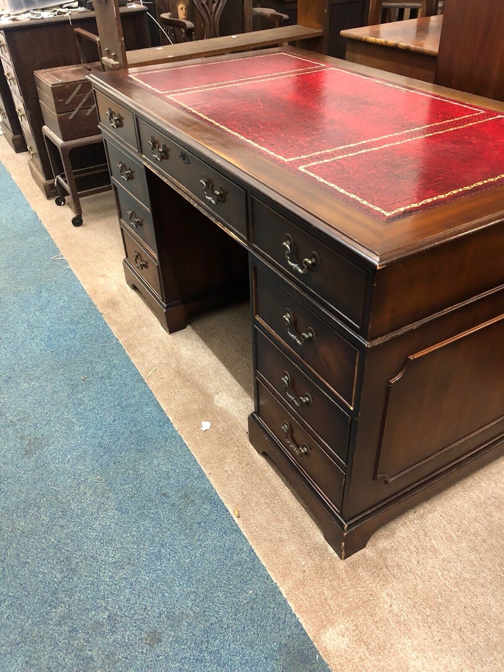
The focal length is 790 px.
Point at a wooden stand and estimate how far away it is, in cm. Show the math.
Pixel: (75, 177)
Opposite edges: (45, 126), (80, 224)
Span in pixels = √((80 - 45)² + (224 - 126)²) = 104 px
Real span ≈ 43.5 cm
Depth = focal length × real span / span in pixels = 790 × 43.5 / 104 = 330.4 cm
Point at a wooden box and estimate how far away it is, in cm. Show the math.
Pixel: (68, 101)
Opposite edges: (57, 68), (79, 137)
Span in pixels = √((79 - 57)² + (137 - 68)²) = 72 px
Real span ≈ 27.7 cm
Depth = focal length × real span / span in pixels = 790 × 27.7 / 72 = 303.9 cm
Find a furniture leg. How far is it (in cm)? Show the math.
Pixel: (70, 179)
Opposite edges: (63, 142), (80, 222)
Span in pixels = √((80 - 63)² + (222 - 142)²) = 82 px
Real span ≈ 32.3 cm
Depth = focal length × real span / span in pixels = 790 × 32.3 / 82 = 311.2 cm
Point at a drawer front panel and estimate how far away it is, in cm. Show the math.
Pixel: (308, 337)
Opposite edges: (257, 269), (353, 395)
Span in pixels = √((353 - 257)² + (395 - 269)²) = 158 px
Real span ≈ 35.5 cm
Depth = focal length × real span / span in pixels = 790 × 35.5 / 158 = 177.5 cm
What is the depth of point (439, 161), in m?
1.73
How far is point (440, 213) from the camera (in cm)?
160.8
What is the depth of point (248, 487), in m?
2.07
